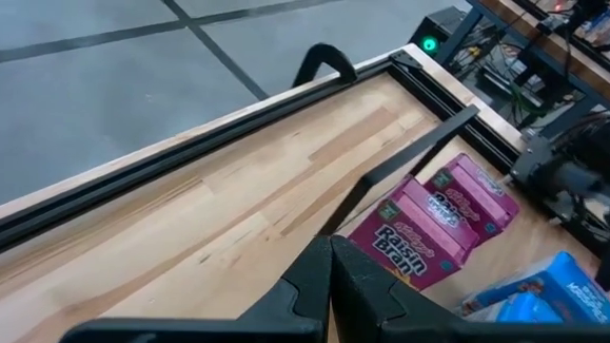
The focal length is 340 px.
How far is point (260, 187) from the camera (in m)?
0.43
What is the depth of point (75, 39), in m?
1.69
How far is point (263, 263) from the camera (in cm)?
37.7
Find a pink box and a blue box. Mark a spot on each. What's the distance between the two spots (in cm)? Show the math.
Pink box: at (415, 236), depth: about 25.7 cm
Blue box: at (553, 279), depth: about 27.3 cm
Difference in the image plane: about 12.4 cm
Depth difference = 27.3 - 25.7 = 1.6 cm
Distance = sqrt(difference in the image plane^2 + depth difference^2) = sqrt(12.4^2 + 1.6^2) = 12.5 cm
